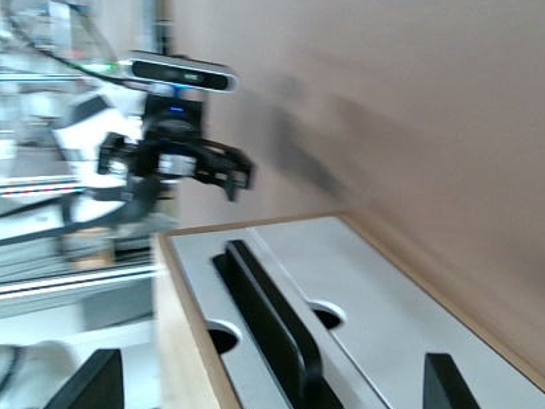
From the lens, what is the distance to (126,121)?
614mm

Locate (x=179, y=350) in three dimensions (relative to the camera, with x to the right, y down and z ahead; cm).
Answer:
(-7.2, 11.3, 41.1)

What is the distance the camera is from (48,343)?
0.93 metres

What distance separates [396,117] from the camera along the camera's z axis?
17.98 inches

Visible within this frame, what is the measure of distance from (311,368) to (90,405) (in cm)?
18.2

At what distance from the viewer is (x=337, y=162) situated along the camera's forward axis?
0.57 metres

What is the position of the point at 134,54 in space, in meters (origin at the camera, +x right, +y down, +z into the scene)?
(-0.153, -0.167, 0.573)

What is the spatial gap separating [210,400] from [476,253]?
21.7 centimetres

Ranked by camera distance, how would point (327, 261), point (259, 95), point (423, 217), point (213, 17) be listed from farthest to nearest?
point (213, 17) > point (259, 95) > point (327, 261) > point (423, 217)

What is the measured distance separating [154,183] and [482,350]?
0.38 meters

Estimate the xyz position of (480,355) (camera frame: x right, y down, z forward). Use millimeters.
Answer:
(142, 103, 344)

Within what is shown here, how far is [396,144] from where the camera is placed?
0.46m

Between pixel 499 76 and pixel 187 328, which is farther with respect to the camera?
pixel 187 328

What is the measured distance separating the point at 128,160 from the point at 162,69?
105 mm

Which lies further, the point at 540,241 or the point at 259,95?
the point at 259,95

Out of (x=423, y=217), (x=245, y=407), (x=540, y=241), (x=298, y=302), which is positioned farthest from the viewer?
(x=423, y=217)

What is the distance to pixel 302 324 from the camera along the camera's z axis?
33.1cm

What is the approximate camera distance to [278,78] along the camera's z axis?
0.70m

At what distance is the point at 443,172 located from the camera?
40.3 cm

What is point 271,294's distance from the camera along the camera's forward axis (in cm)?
36.8

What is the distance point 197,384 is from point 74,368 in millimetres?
642

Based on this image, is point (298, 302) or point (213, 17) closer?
point (298, 302)

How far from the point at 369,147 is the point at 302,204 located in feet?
0.62
